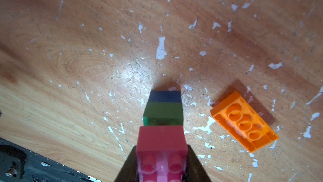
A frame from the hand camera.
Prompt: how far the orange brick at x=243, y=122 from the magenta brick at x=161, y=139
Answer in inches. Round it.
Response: 4

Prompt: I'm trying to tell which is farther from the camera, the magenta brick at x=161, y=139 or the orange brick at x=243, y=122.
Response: orange brick

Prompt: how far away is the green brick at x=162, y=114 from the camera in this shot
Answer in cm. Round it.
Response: 10

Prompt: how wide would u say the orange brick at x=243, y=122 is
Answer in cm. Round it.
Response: 3

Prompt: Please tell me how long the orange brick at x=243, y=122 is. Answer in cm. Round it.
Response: 7

